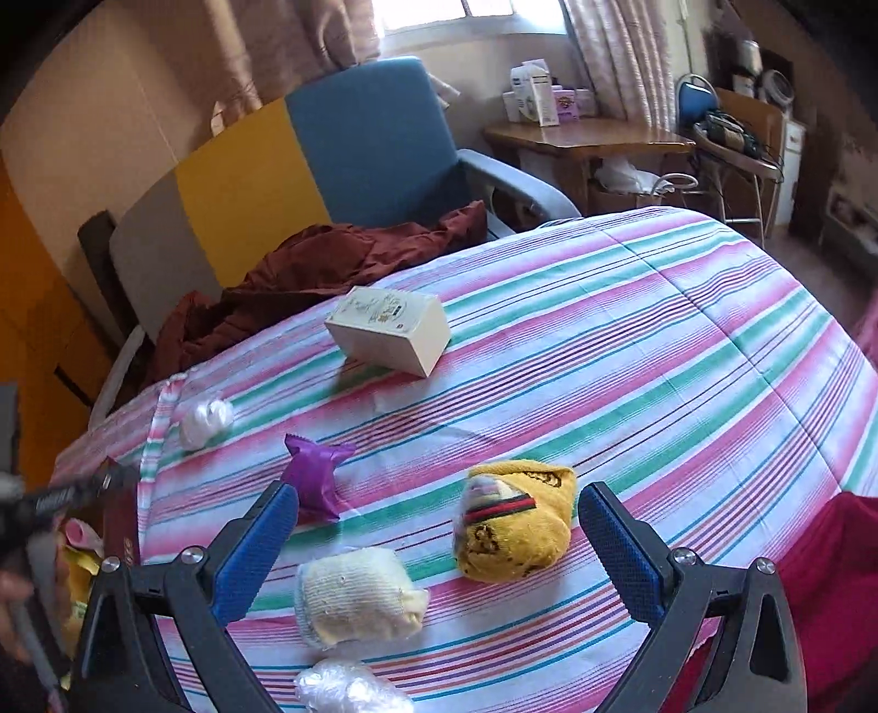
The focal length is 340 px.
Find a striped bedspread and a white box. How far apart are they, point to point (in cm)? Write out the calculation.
Striped bedspread: at (631, 340), depth ≈ 25.6 cm
White box: at (387, 329), depth ≈ 26.4 cm
Offset across the image ≈ 20.7 cm
Depth offset = 26.4 − 25.6 = 0.8 cm
Total distance = √(offset across the image² + depth offset²) = √(20.7² + 0.8²) = 20.7 cm
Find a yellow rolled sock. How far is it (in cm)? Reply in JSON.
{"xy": [516, 521], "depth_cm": 14.9}
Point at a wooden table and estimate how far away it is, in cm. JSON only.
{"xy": [582, 137], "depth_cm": 64.2}
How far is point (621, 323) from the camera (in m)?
0.271
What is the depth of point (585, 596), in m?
0.151
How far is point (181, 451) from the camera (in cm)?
30.9
